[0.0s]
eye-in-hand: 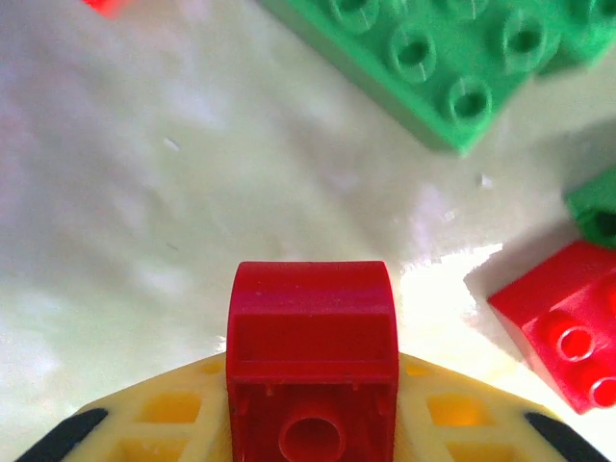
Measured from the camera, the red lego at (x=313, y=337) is 69 mm away.
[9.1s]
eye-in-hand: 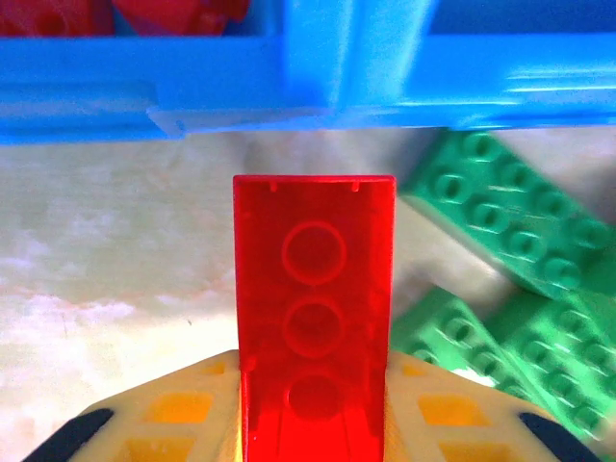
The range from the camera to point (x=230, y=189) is 135 mm.
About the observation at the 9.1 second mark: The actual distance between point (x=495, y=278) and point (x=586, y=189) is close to 51 mm.
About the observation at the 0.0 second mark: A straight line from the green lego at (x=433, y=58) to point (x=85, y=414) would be 94 mm long.
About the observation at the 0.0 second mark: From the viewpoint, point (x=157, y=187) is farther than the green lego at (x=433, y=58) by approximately 27 mm.
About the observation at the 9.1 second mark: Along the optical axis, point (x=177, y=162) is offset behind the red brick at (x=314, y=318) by 54 mm.
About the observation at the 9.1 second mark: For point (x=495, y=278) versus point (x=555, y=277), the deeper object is point (x=495, y=278).
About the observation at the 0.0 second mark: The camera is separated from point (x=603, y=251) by 98 mm.
